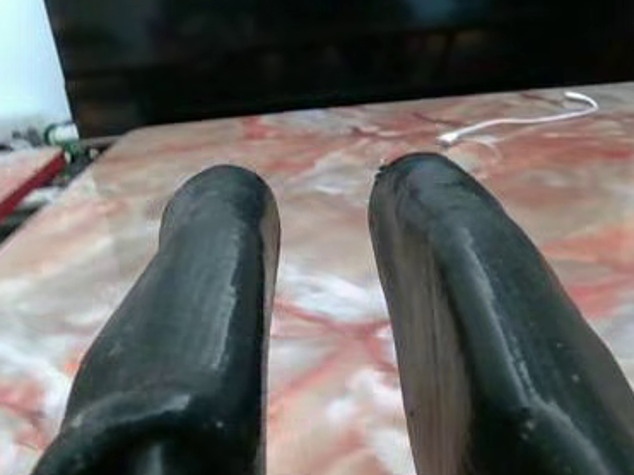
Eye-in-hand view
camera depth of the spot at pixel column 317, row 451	0.30 m
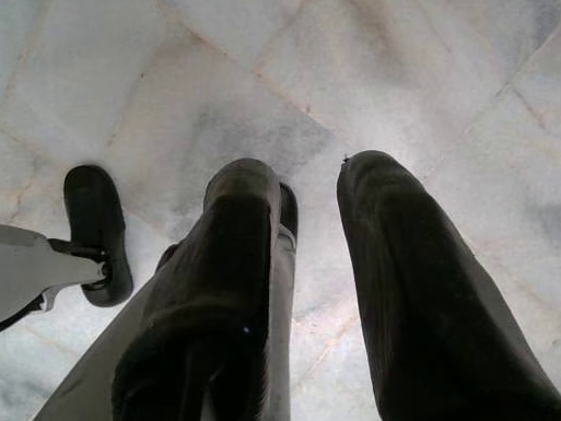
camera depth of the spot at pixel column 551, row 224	0.60 m
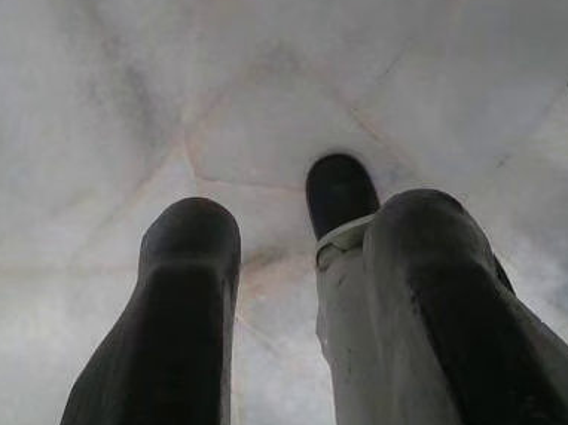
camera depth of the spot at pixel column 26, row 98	0.59 m
